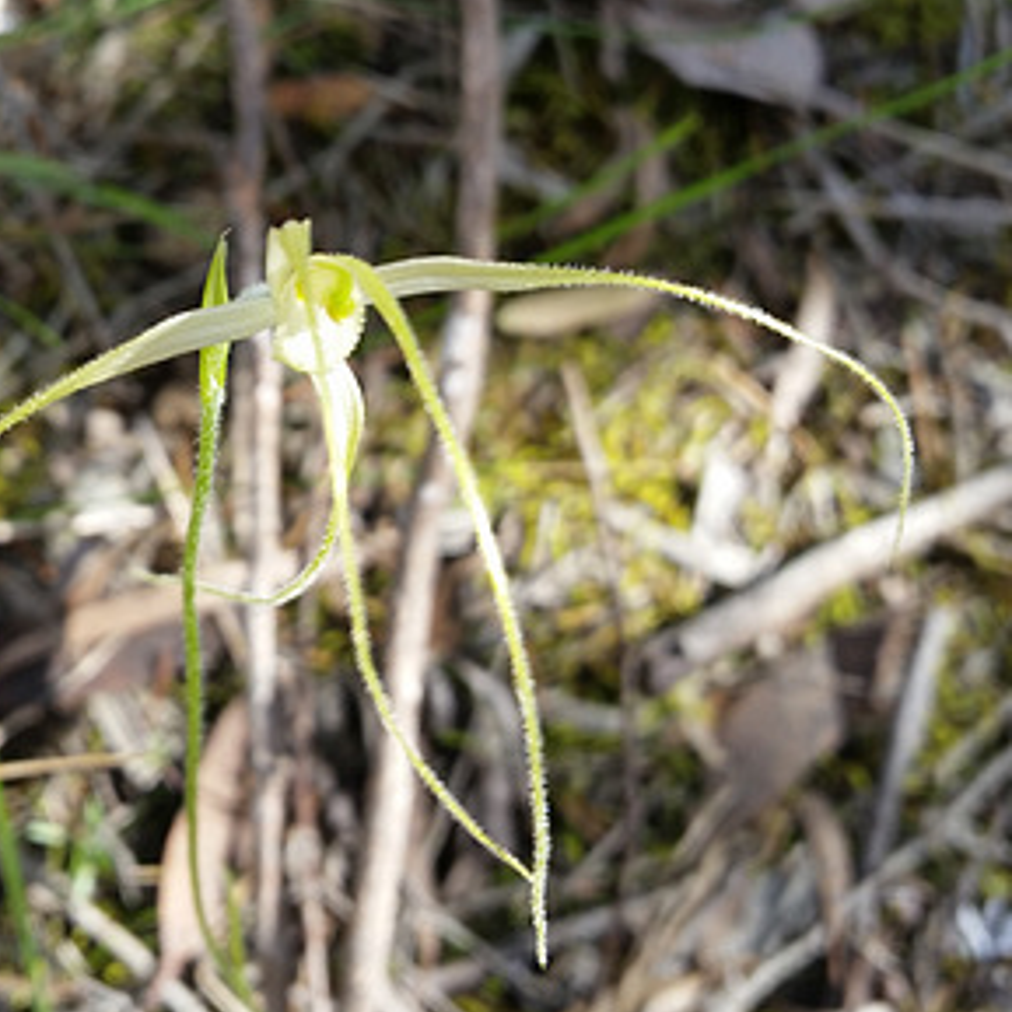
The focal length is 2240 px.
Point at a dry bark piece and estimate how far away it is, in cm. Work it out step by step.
Pixel: (211, 845)
Opposite edges: (155, 992), (243, 698)
Size in pixels = sqrt((243 - 155)**2 + (992 - 698)**2) = 307 px
Real size ~ 4.8 cm
Depth = focal length * real size / size in pixels = 2240 * 4.8 / 307 = 35.0 cm
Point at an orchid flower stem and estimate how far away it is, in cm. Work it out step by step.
Pixel: (190, 569)
Opposite edges: (204, 940), (218, 246)
Size in pixels = sqrt((218 - 204)**2 + (940 - 246)**2) = 694 px
Real size ~ 7.2 cm
Depth = focal length * real size / size in pixels = 2240 * 7.2 / 694 = 23.2 cm
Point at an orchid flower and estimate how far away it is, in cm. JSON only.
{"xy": [323, 355], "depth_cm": 21.4}
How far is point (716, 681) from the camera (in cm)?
37.0
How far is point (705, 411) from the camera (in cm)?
38.5
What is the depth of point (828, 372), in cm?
39.0
